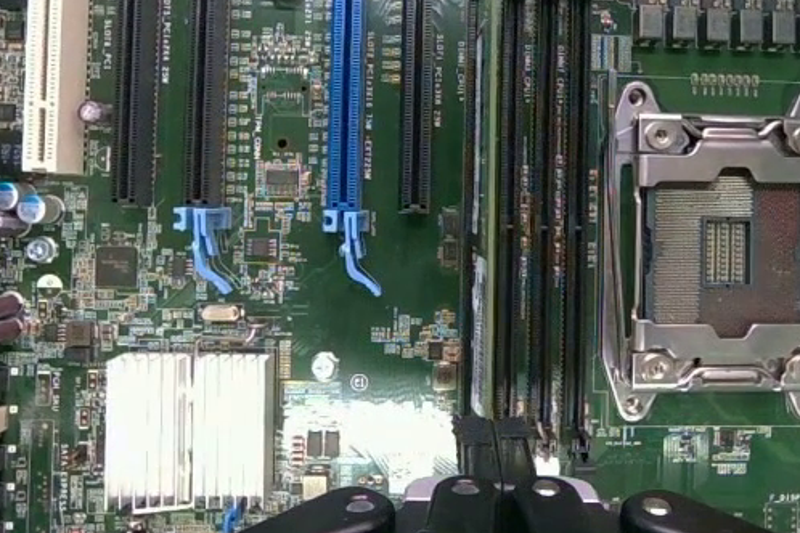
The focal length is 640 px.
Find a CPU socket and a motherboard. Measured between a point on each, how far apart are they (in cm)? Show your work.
CPU socket: at (728, 273), depth: about 19.4 cm
Motherboard: at (371, 126), depth: about 19.1 cm
Difference across the image: about 11.8 cm
Depth difference = 19.4 - 19.1 = 0.3 cm
Straight-line distance = sqrt(difference across the image^2 + depth difference^2) = sqrt(11.8^2 + 0.3^2) = 11.8 cm
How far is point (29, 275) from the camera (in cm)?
18.4
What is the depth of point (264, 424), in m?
0.178
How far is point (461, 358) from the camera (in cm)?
18.9
